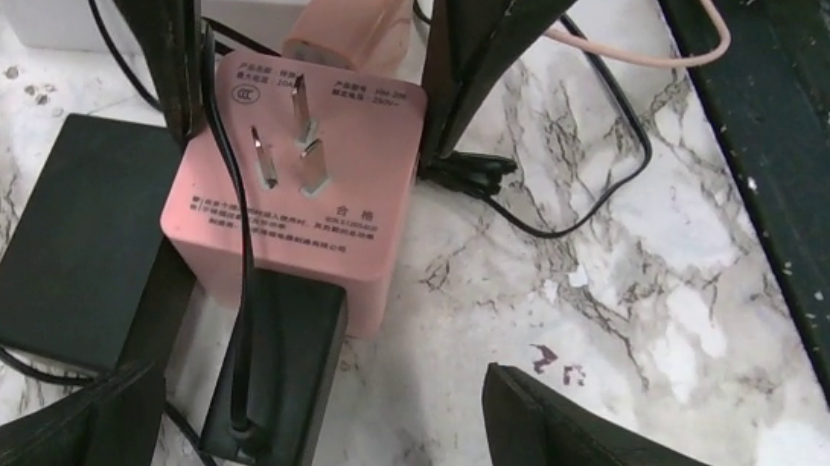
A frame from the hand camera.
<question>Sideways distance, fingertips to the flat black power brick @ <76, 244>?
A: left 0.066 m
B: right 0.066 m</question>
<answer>A: left 0.066 m</answer>
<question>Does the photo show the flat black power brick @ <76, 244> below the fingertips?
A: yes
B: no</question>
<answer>B: no</answer>
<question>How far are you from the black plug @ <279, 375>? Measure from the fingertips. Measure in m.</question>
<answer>0.011 m.</answer>
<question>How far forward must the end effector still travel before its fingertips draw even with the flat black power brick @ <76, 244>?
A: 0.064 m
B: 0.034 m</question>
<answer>B: 0.034 m</answer>
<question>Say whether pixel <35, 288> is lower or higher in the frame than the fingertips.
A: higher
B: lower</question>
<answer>A: higher</answer>
